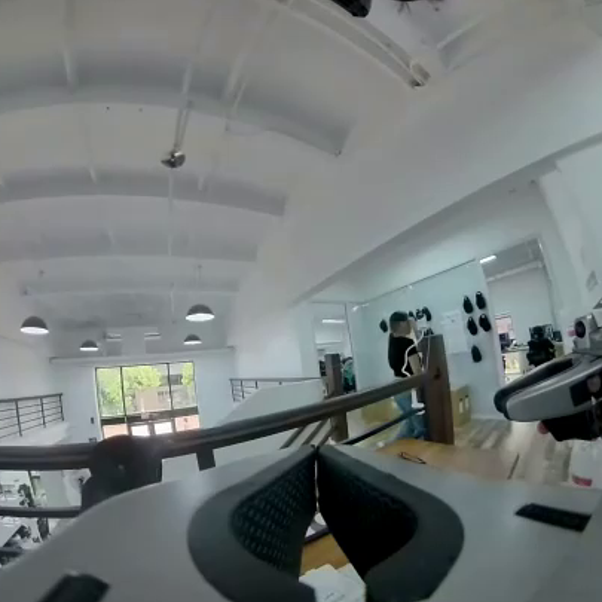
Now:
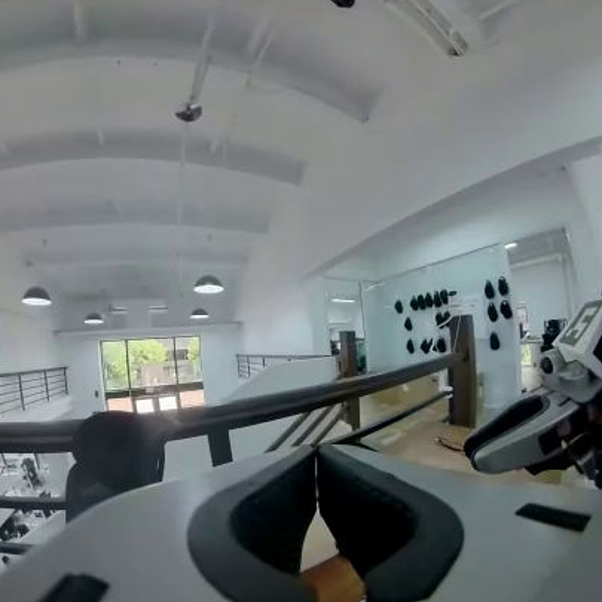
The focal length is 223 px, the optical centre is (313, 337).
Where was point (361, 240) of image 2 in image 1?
[340, 268]
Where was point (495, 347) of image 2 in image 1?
[477, 359]
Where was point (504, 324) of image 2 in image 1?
[484, 337]
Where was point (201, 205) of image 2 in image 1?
[191, 237]
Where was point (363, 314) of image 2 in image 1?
[350, 334]
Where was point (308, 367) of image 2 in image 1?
[298, 389]
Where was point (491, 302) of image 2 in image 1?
[470, 316]
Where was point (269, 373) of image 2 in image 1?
[262, 396]
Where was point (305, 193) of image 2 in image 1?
[288, 224]
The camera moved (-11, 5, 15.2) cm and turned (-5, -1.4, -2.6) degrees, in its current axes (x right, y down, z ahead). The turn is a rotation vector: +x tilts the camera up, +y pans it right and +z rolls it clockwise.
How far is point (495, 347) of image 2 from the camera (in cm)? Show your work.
Match in image 1: (477, 359)
Lens distortion: too large to triangulate
Depth by eye ≈ 268.4 cm
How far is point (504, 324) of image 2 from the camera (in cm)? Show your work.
Match in image 1: (484, 337)
Lens distortion: too large to triangulate
Depth by eye ≈ 256.0 cm
